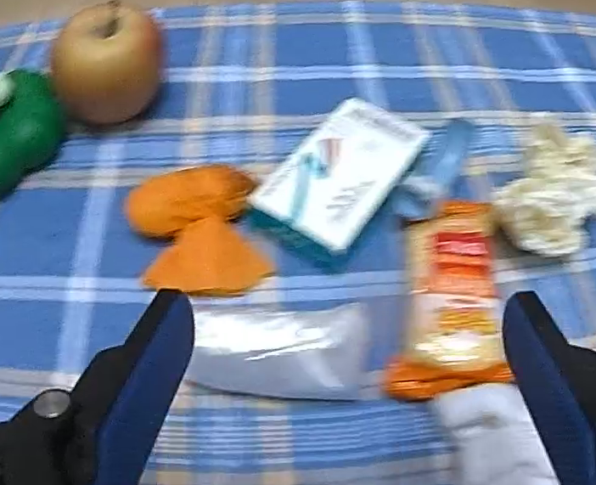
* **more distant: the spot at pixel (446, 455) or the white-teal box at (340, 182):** the white-teal box at (340, 182)
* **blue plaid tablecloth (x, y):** (38, 347)
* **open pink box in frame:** false
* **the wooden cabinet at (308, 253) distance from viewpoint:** wooden cabinet not visible
